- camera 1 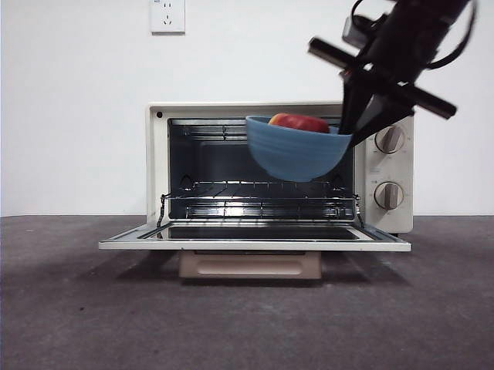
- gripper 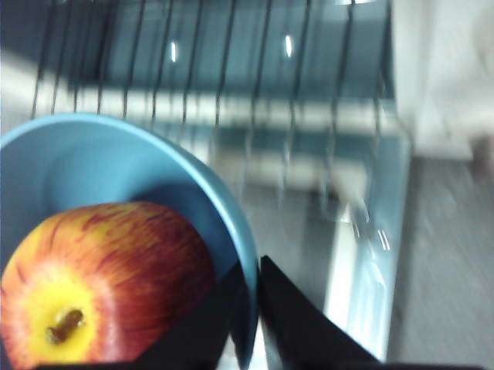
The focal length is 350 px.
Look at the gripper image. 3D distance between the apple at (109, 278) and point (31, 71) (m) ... 0.259
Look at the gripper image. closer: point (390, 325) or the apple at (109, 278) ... apple at (109, 278)
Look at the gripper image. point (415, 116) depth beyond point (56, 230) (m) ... 0.116
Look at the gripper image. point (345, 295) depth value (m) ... 0.236
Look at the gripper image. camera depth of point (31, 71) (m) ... 0.286
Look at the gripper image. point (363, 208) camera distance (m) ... 0.240
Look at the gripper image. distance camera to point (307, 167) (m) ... 0.258
